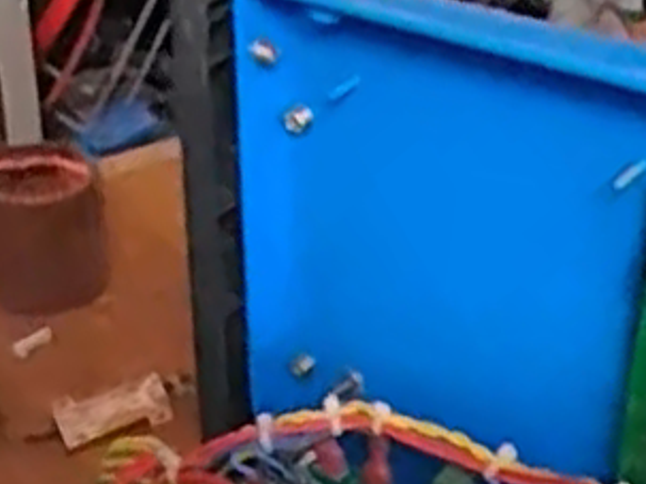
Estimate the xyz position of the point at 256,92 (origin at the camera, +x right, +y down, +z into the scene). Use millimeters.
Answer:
(-22, -48, 445)

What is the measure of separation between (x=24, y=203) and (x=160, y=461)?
259mm

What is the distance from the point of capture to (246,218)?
481mm

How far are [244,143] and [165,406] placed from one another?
0.707 feet

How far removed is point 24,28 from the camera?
1855 mm

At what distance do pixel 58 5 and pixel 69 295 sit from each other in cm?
130.6

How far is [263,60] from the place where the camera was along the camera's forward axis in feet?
1.440

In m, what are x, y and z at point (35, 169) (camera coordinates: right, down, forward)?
(-0.146, -0.037, 0.684)

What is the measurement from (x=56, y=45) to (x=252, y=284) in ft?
5.033

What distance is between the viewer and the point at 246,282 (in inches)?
19.63

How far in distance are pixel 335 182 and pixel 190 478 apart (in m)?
0.117

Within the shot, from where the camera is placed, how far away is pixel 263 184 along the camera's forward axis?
0.474 m

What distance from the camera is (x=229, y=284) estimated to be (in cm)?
51.4

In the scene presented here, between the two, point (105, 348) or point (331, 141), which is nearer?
point (331, 141)

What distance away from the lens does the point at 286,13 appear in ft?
1.413

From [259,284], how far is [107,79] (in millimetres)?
1607

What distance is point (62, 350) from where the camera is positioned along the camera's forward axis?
698 millimetres

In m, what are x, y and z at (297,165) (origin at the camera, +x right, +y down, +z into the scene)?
(-0.009, -0.026, 0.474)

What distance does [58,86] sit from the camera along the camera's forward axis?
6.559 ft
